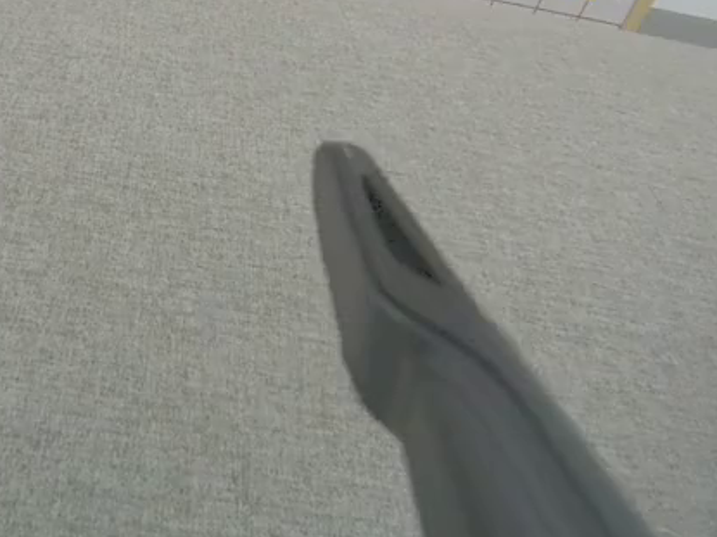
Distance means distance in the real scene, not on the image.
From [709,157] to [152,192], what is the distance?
0.761ft

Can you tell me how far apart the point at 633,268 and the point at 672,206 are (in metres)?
0.049

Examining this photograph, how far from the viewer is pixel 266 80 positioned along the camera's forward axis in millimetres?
330

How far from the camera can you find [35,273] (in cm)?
23.3

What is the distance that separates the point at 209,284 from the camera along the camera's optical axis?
25.1 centimetres

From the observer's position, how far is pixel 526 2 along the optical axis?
3.235 feet

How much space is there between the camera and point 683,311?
307 mm

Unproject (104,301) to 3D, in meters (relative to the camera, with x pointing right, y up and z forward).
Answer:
(-0.070, -0.010, 0.235)

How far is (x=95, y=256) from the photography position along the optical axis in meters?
0.244

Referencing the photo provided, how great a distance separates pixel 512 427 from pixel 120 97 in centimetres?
24.5

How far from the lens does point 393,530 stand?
0.724 feet

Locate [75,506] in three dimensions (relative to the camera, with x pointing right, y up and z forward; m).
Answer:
(-0.064, -0.055, 0.196)

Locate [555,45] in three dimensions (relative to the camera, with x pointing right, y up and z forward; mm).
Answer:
(93, 108, 434)

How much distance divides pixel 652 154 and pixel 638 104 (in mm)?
40

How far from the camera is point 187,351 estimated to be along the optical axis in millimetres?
233

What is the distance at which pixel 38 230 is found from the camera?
0.244 m

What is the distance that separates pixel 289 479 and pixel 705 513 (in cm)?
10.7
